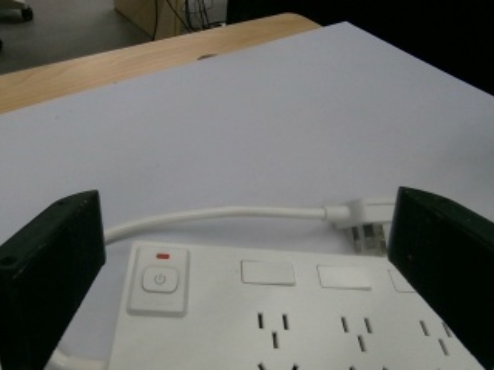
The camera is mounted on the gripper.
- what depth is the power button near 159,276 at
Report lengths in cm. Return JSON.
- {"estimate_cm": 17.3}
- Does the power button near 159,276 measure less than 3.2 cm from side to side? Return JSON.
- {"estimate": true}
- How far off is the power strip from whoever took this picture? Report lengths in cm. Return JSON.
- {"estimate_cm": 16.9}
